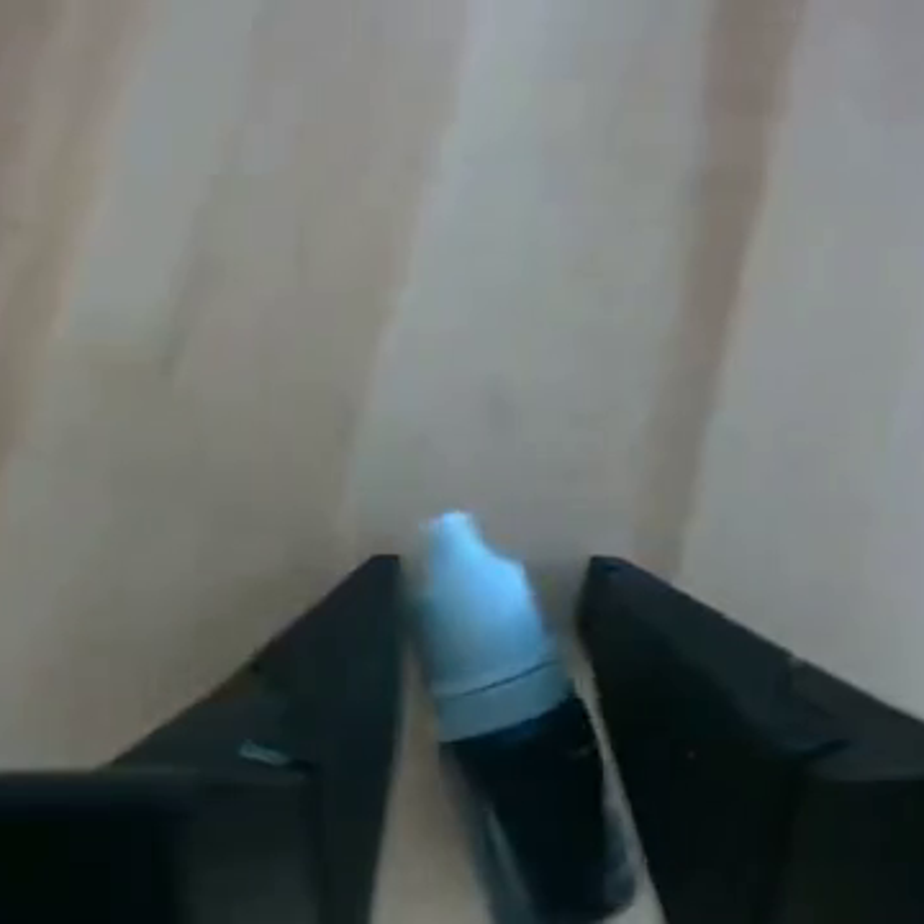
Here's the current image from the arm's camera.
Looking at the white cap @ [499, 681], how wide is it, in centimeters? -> 1.3
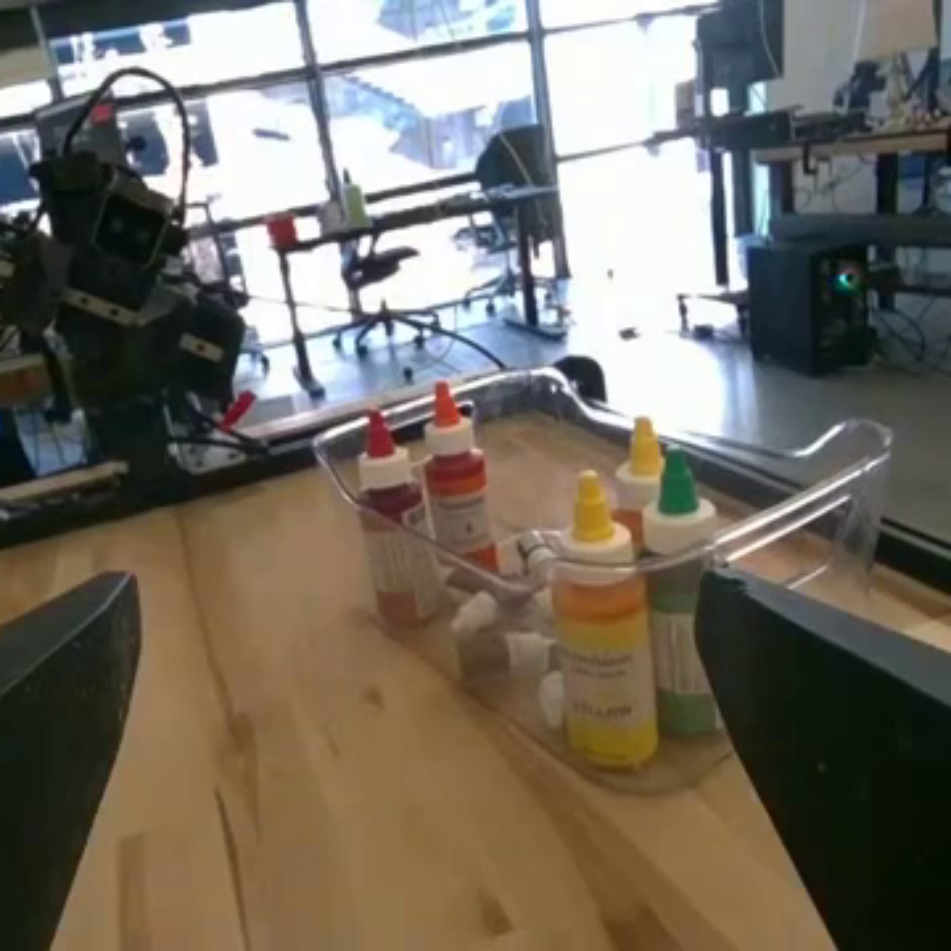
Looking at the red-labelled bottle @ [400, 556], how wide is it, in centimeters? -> 3.6
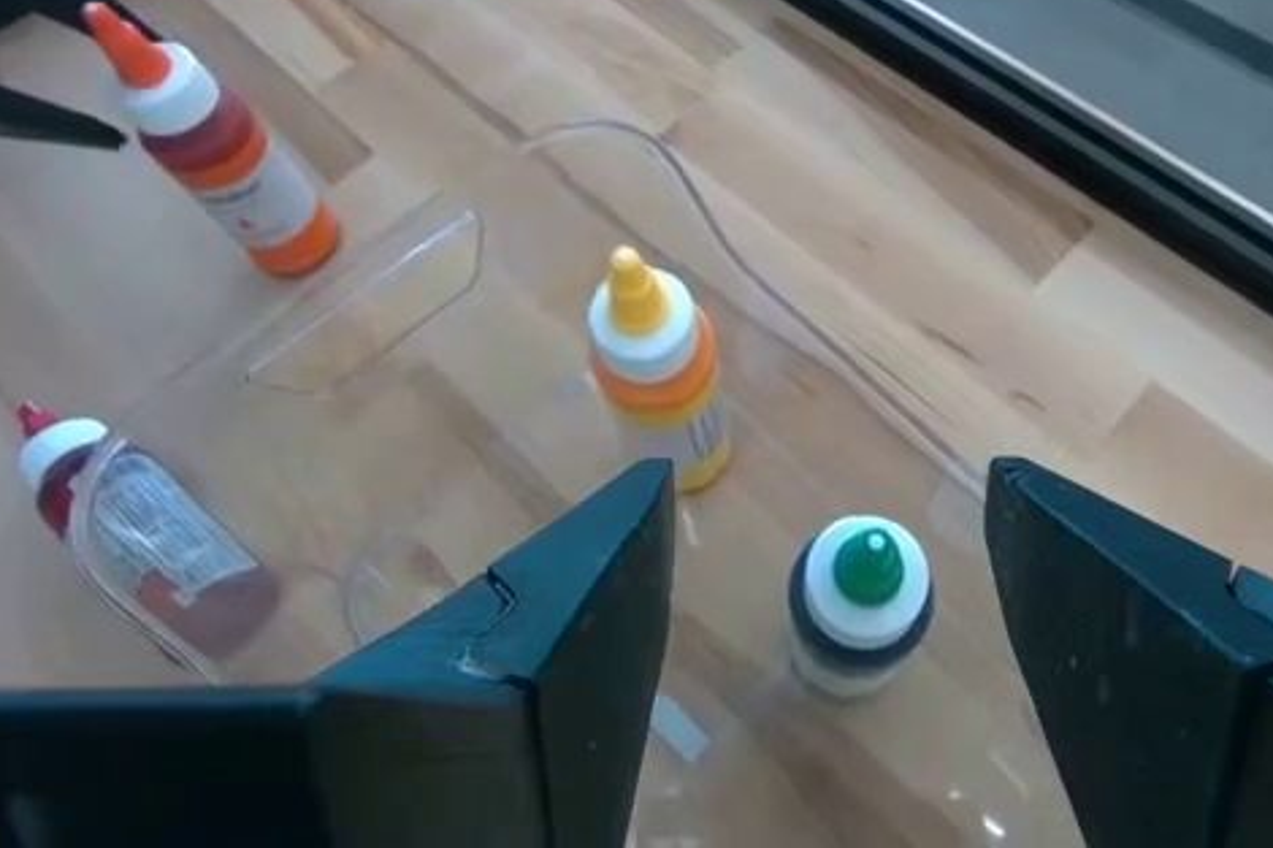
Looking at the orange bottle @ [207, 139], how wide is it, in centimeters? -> 3.3
